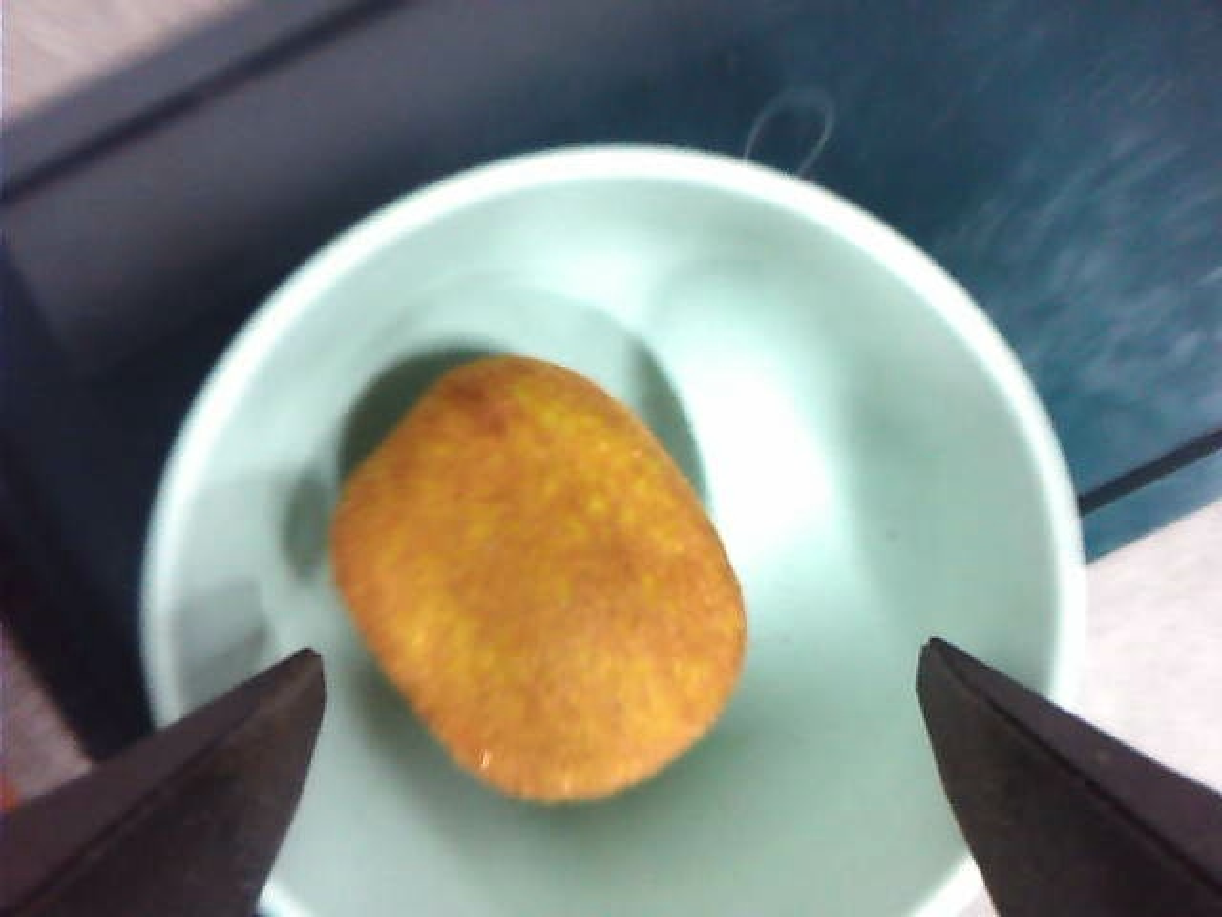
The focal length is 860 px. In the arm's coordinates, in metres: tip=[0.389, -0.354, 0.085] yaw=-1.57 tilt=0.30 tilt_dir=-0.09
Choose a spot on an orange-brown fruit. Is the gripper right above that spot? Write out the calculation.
Orange-brown fruit: at (537, 574)
Spot straight below the gripper: (631, 658)
Error right in the image ≈ -0.014 m
Error up in the image ≈ 0.013 m
Image right, in the arm's axes = (cos(yaw), sin(yaw)) = (cos(-1.57), sin(-1.57)) = (0.001, -1.000)
Image up, in the arm's axes = (-sin(yaw), cos(yaw)) = (1.000, 0.001)
Move = error right × image right + error up × image up = -0.014 × (0.001, -1.000) + 0.013 × (1.000, 0.001) = (0.013, 0.014) m
Target = tip + move = (0.389, -0.354) + (0.013, 0.014) = (0.402, -0.340) m
Distance to move = √(0.013² + 0.014²) = 0.019 m
Lined up (within 0.02 m)? 0.019 < 0.02, so yes
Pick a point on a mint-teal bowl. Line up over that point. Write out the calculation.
Mint-teal bowl: at (898, 476)
Spot straight below the gripper: (631, 658)
Error right in the image ≈ 0.050 m
Error up in the image ≈ 0.024 m
Image right, in the arm's axes = (cos(yaw), sin(yaw)) = (cos(-1.57), sin(-1.57)) = (0.001, -1.000)
Image up, in the arm's axes = (-sin(yaw), cos(yaw)) = (1.000, 0.001)
Move = error right × image right + error up × image up = 0.050 × (0.001, -1.000) + 0.024 × (1.000, 0.001) = (0.024, -0.050) m
Target = tip + move = (0.389, -0.354) + (0.024, -0.050) = (0.413, -0.404) m
Distance to move = √(0.024² + (-0.050)²) = 0.055 m
Lined up before moving (within 0.02 m)? 0.055 ≥ 0.02, so no
